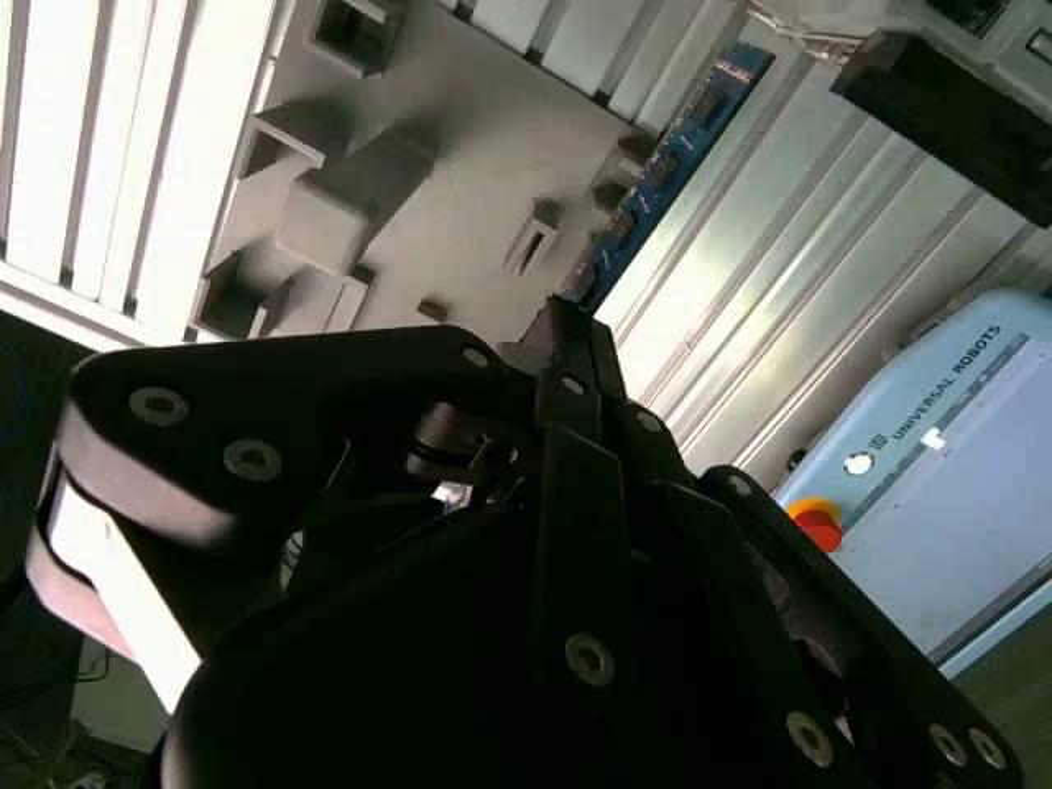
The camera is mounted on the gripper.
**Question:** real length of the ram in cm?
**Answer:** 7.2

